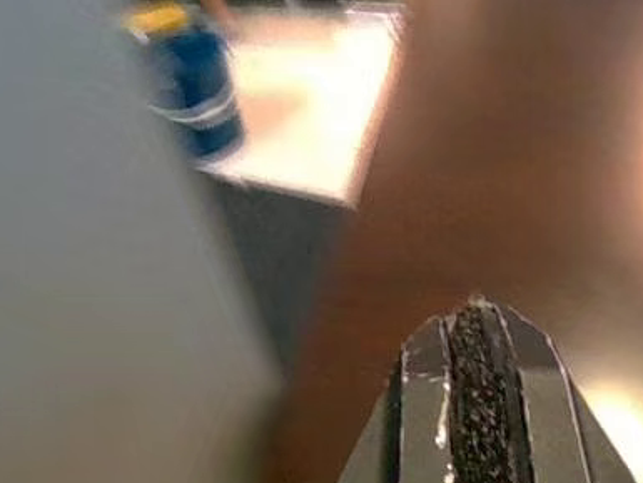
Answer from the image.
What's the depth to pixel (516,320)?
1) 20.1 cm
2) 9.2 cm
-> 2)
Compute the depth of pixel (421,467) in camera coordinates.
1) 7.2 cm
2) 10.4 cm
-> 1)
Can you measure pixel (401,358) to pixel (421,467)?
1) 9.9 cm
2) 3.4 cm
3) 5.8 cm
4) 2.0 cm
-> 4)
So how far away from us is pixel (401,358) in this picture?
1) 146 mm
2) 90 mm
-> 2)
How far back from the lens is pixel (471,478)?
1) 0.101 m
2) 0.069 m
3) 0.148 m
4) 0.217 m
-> 2)
